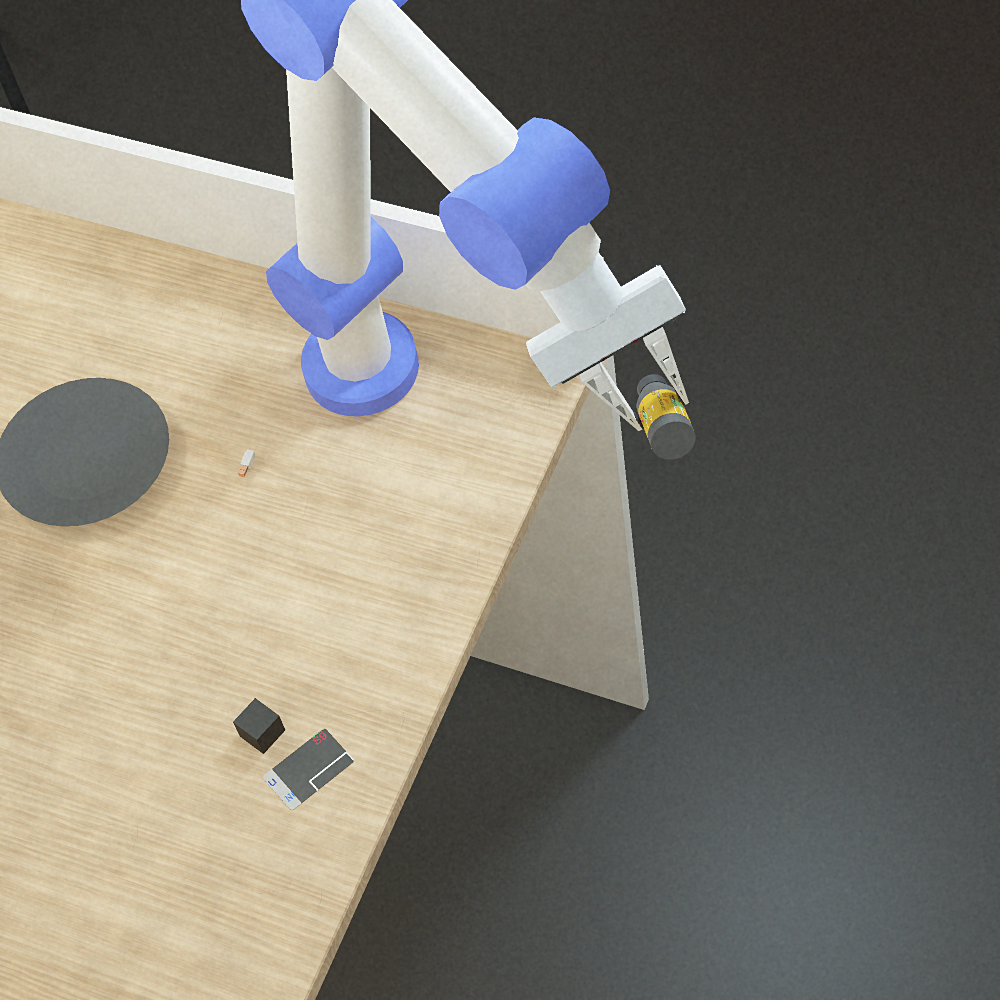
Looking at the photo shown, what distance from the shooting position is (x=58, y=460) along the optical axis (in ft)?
8.270

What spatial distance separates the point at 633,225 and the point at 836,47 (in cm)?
56.4

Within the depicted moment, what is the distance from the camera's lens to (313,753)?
2.282 metres

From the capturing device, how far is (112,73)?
4175 mm

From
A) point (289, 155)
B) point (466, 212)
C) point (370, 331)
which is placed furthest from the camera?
point (289, 155)

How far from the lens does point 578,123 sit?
397.6 centimetres

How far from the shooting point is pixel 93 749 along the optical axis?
2.314 m

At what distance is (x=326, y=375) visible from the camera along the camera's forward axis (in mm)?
2507

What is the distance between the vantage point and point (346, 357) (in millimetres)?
2458

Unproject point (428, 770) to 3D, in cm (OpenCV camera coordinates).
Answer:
(-11.1, 42.1, 329.8)

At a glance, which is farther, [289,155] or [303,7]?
[289,155]

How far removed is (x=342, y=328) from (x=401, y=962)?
116.4cm

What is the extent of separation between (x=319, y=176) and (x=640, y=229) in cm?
175.0

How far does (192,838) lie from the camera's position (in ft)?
7.364

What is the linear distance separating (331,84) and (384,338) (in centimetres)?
52.4

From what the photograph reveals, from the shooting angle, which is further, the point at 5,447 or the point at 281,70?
the point at 281,70

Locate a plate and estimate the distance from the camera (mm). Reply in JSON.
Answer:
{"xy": [82, 451], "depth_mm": 2524}

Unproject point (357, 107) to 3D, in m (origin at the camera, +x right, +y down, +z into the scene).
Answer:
(-0.138, -0.380, 2.048)

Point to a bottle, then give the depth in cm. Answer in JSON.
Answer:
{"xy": [664, 418], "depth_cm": 201.7}
